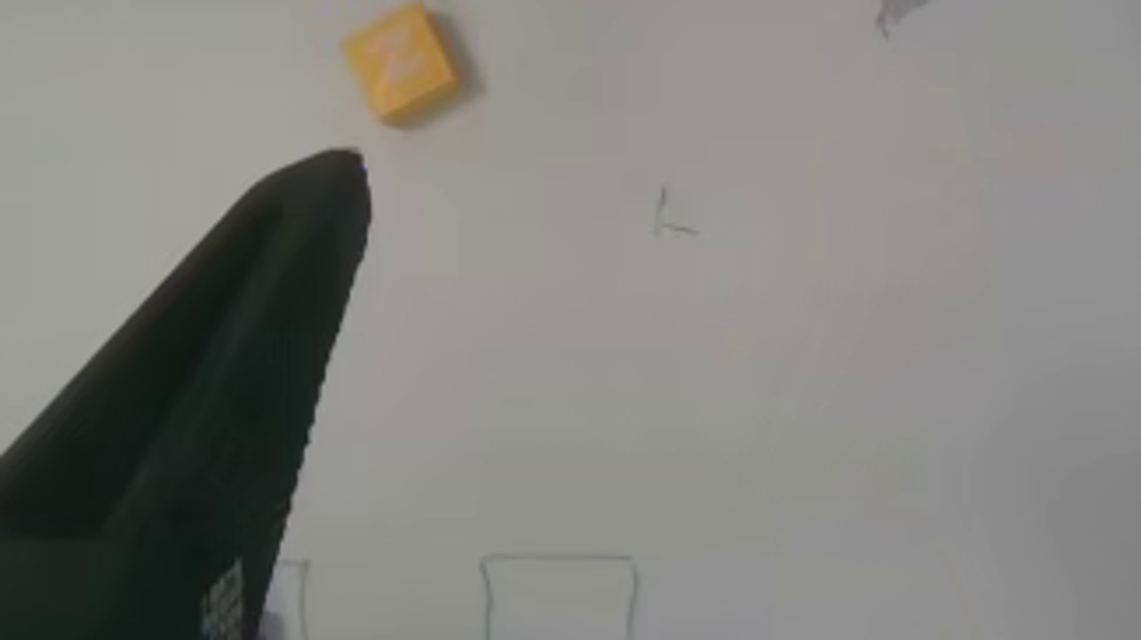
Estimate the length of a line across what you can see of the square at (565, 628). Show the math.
True size ≈ 4.8 cm
Edges: (486, 631), (633, 627)
Size in pixels = √((633 − 486)² + (631 − 627)²) = 147 px
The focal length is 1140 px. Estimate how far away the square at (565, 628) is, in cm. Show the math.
Distance = focal length × true size ÷ size in pixels = 1140 × 4.8 ÷ 147 = 37.2 cm
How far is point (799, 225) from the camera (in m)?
0.37
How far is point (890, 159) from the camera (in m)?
0.37
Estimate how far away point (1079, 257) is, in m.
0.36
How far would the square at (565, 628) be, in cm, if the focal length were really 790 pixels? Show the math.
Distance = focal length × true size ÷ size in pixels = 790 × 4.8 ÷ 147 = 25.8 cm
